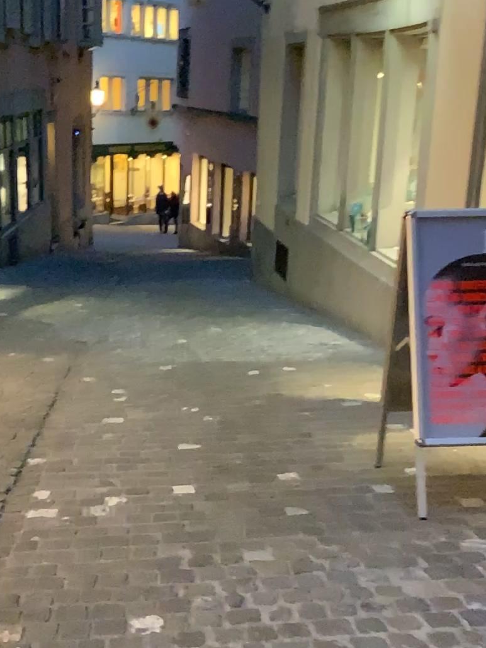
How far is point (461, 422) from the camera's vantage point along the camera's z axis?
369cm

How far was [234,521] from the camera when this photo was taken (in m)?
3.62

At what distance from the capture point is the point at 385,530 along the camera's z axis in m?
3.52

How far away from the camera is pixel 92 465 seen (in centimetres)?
429

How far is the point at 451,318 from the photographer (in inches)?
148

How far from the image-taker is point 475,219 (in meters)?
3.88

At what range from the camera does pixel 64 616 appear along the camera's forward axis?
2.84m

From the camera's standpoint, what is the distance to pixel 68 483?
403 centimetres
